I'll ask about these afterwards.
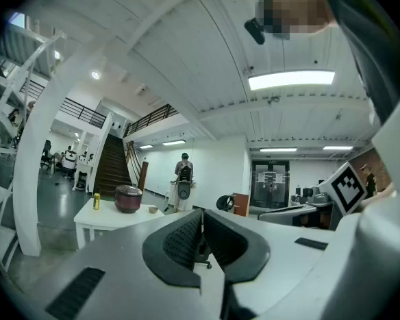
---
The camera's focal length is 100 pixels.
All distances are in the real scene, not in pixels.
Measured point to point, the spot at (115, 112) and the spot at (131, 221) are 8.88 m apart.
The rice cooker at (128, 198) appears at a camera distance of 0.77 m.
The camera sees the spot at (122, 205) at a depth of 0.74 m.
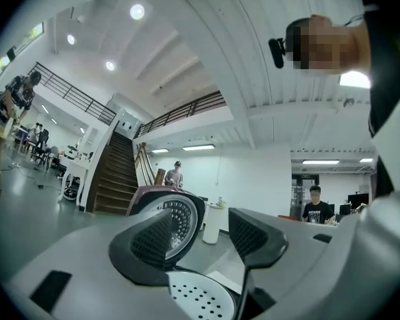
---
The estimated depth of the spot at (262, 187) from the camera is 2.25 m.
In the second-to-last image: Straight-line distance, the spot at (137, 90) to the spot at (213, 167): 7.27 m.
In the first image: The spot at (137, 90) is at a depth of 5.64 m.
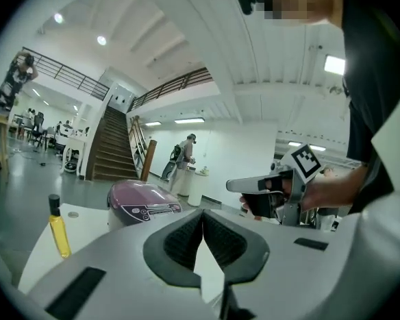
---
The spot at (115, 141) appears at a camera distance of 2.95 m.
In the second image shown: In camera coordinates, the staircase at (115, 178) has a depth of 2.39 m.
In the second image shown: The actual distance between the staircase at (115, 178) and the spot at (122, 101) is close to 5.56 m.
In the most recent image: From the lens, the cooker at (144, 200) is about 0.29 m away.
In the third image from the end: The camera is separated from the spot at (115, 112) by 6.07 m.
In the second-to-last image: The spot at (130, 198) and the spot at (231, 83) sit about 3.19 m from each other.
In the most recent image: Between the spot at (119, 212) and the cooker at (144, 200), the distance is 0.08 m.
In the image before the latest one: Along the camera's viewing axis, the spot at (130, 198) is 2.23 m out.
